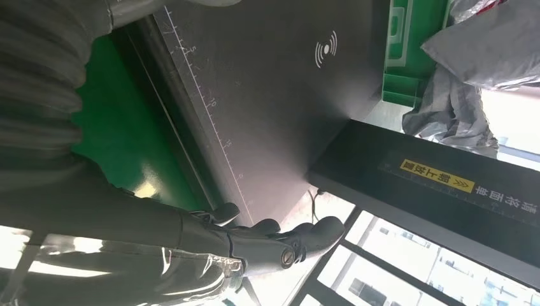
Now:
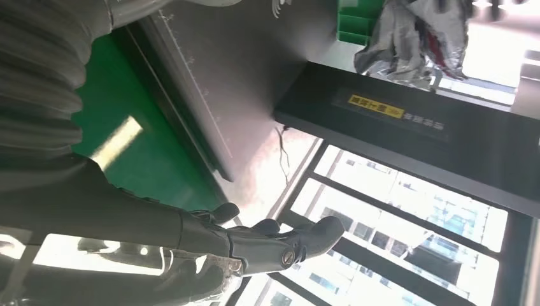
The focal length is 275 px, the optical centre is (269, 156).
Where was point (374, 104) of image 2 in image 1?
[433, 172]
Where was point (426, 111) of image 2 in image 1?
[506, 186]
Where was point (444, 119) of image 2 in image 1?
[535, 199]
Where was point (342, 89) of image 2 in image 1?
[392, 153]
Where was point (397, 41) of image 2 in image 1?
[455, 103]
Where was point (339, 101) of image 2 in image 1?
[387, 165]
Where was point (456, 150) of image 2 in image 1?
out of view
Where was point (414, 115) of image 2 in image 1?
[490, 190]
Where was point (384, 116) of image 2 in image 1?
[449, 188]
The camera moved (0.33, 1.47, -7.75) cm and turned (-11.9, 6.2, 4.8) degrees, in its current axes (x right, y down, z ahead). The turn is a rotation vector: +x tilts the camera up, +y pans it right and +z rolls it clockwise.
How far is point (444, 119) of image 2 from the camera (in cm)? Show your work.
In image 1: (535, 199)
Lens distortion: small
Corrected for the turn = (535, 199) rotated by (11.9, -6.2, -4.8) degrees = (482, 121)
Disparity in x = 482 - 444 = 38 px
Pixels from centre = 482 - 269 = 213 px
Depth = (focal length × move right - pixels from centre × move ahead) / disparity = (275 × 0.33 - 213 × (-7.75)) / 38 = (90.75 - (-1650.75)) / 38 = 1741.5 / 38 = 45.8 cm
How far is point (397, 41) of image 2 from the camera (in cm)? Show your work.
In image 1: (455, 103)
Lens distortion: small
Corrected for the turn = (455, 103) rotated by (11.9, -6.2, -4.8) degrees = (418, 31)
Disparity in x = 418 - 397 = 21 px
Pixels from centre = 418 - 269 = 149 px
Depth = (focal length × move right - pixels from centre × move ahead) / disparity = (275 × 0.33 - 149 × (-7.75)) / 21 = (90.75 - (-1154.75)) / 21 = 1245.5 / 21 = 59.3 cm
